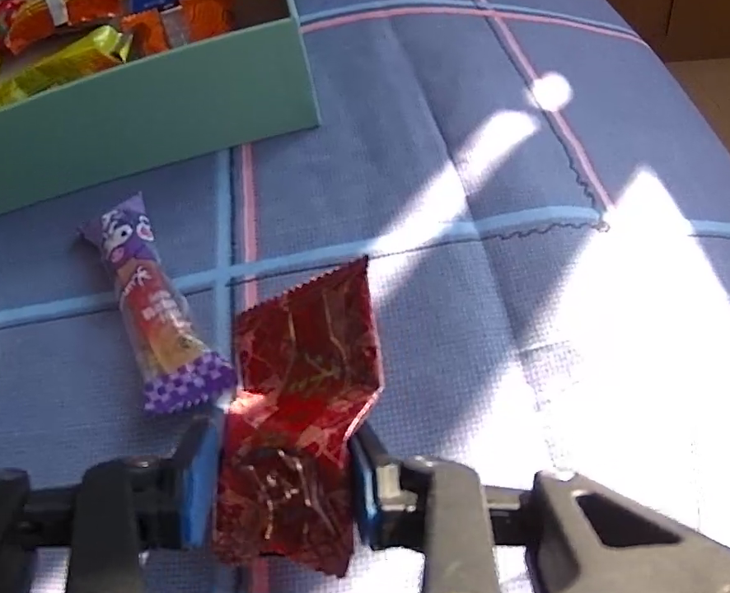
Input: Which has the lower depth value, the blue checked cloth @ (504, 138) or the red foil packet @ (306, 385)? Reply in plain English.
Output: Between the blue checked cloth @ (504, 138) and the red foil packet @ (306, 385), the one more in the foreground is the red foil packet.
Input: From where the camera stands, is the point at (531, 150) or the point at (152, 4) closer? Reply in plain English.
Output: In this photo, of the point at (531, 150) and the point at (152, 4), the one closer to the camera is the point at (531, 150).
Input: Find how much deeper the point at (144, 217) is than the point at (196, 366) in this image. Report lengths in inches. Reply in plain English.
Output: The front-to-back separation from the point at (196, 366) back to the point at (144, 217) is 2 inches.
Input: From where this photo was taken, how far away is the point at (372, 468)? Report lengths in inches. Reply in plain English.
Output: From the lens, the point at (372, 468) is about 4 inches away.
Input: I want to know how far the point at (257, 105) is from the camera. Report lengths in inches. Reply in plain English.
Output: The point at (257, 105) sits 10 inches from the camera.
